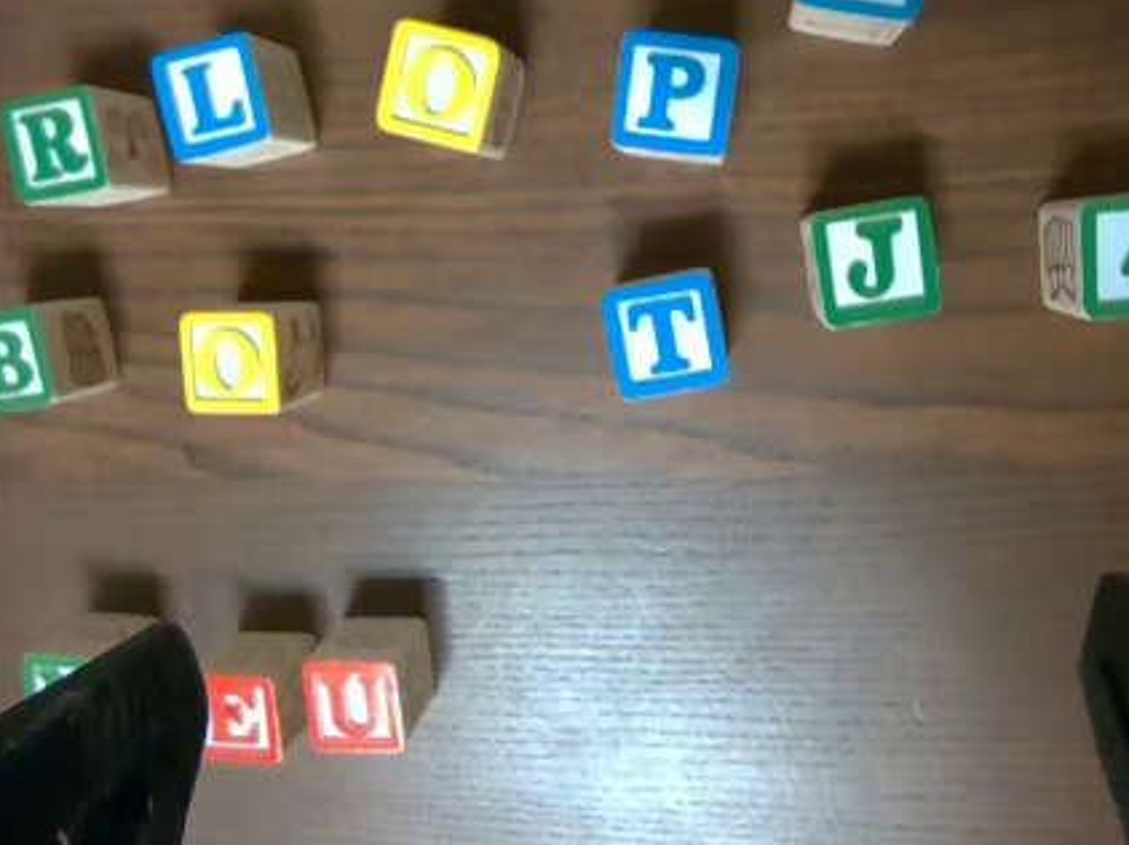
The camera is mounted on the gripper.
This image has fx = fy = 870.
> If the gripper is at the image centre, which way, right or left, must it move in the image to get away from the yellow cube at (x=252, y=348)?
right
> Reading the image from right to left, which do you come to first, the yellow block at (x=448, y=60) or the yellow cube at (x=252, y=348)?
the yellow block
